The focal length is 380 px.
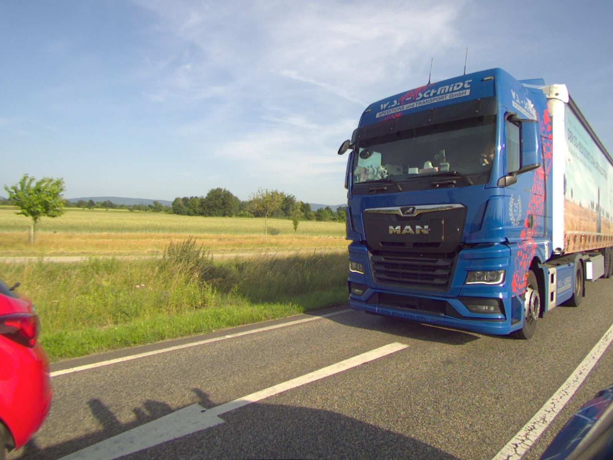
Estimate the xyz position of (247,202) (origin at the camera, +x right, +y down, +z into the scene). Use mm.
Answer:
(-4972, -2223, 31577)

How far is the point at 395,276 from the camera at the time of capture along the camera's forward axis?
5653mm

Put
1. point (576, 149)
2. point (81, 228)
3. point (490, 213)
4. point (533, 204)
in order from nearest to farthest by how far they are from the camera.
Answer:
point (490, 213) < point (533, 204) < point (576, 149) < point (81, 228)

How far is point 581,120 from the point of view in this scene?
814cm

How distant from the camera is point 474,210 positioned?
16.3 feet

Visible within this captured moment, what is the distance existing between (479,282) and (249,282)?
5.93 metres

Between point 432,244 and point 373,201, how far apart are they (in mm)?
1090

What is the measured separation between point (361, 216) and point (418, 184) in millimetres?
1075

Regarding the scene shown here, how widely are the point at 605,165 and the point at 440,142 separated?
791 centimetres

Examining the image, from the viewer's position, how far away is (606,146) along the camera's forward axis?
1132cm

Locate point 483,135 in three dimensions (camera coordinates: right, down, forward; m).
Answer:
(2.97, -1.53, 6.59)

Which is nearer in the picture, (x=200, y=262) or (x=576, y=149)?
(x=576, y=149)

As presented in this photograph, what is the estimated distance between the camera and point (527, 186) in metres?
5.32

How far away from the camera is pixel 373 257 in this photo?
5978 millimetres

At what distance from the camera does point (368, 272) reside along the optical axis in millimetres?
6014

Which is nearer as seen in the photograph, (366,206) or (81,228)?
(366,206)

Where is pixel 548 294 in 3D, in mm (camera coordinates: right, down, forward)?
(3752, 971, 6193)

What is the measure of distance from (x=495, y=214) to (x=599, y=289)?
8.20 meters

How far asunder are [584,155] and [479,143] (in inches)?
118

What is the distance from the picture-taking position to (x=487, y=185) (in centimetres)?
490

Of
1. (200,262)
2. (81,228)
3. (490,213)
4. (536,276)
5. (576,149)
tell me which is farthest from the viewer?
(81,228)

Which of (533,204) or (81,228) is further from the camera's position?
(81,228)

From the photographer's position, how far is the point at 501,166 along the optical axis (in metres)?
4.86
